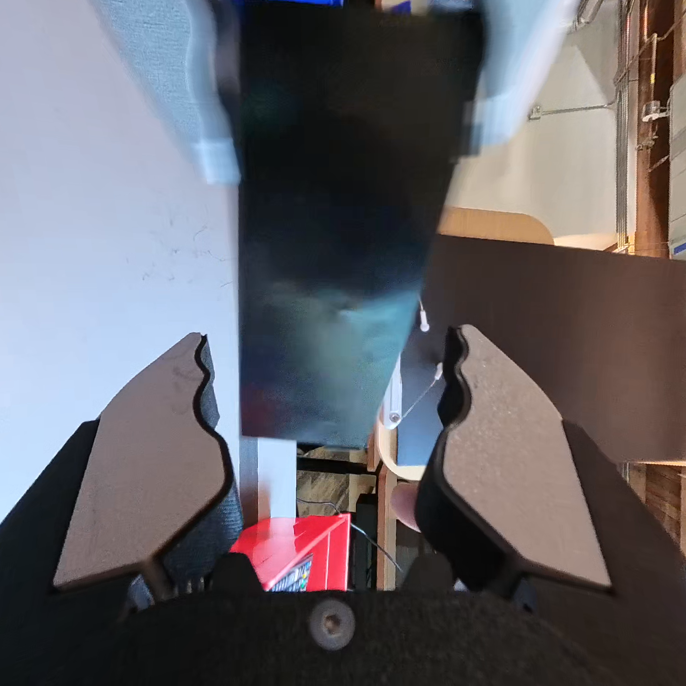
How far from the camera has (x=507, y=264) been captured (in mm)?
504

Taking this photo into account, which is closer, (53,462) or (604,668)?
(604,668)

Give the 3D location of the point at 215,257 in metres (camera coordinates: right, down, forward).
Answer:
(-0.122, -0.081, 0.362)

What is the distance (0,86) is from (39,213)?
0.181 ft

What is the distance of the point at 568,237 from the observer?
172.18 inches

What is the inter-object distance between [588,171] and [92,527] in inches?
212.50

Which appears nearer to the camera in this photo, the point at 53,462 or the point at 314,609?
the point at 314,609

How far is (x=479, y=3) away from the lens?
96 millimetres

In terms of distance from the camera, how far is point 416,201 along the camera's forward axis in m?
0.114

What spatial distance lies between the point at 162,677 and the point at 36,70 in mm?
268

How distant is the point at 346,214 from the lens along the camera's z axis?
0.375ft

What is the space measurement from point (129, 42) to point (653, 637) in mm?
147

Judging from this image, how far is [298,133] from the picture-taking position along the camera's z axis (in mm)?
107

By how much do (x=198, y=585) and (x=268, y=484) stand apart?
0.442m

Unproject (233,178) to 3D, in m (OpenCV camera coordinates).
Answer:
(-0.032, -0.048, 0.112)

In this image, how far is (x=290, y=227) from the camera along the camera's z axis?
0.115m

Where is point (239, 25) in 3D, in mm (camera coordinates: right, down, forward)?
(-26, -79, 98)

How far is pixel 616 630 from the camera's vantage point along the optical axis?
0.170ft

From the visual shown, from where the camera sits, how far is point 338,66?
0.102m

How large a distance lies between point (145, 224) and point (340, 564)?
43.4 cm
